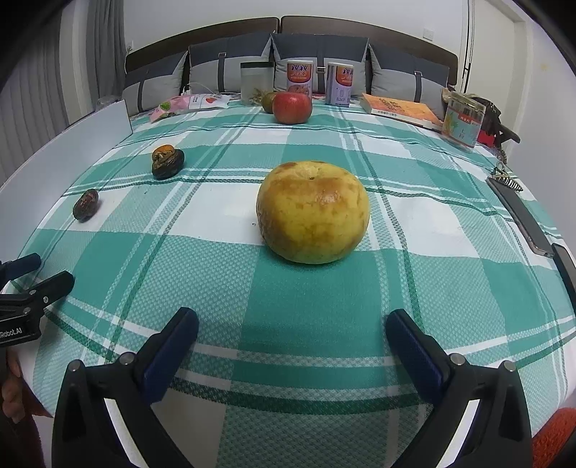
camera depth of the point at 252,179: 200 mm
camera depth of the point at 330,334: 103 mm
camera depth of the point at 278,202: 105 mm
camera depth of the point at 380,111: 411 mm
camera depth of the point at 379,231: 154 mm
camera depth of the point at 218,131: 310 mm
